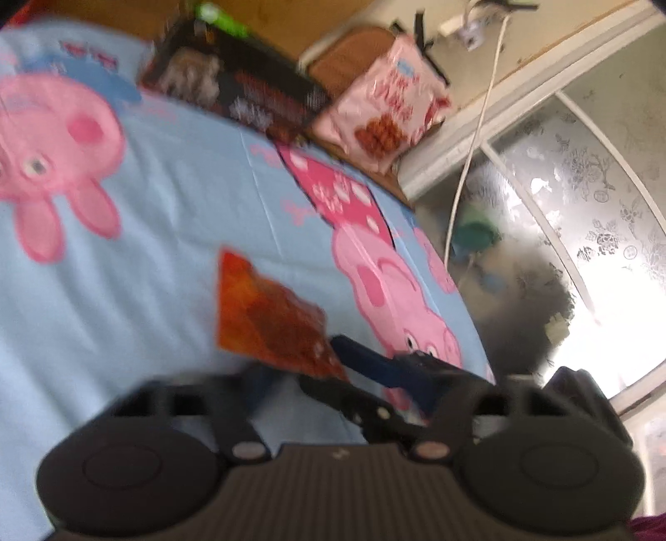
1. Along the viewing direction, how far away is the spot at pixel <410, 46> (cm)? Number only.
36.8
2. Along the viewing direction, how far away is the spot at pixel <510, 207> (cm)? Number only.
61.6
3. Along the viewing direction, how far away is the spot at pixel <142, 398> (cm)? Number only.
7.3
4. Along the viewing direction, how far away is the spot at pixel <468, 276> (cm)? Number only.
68.0
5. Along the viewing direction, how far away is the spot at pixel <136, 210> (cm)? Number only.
13.5
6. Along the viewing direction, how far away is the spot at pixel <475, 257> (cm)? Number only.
67.1
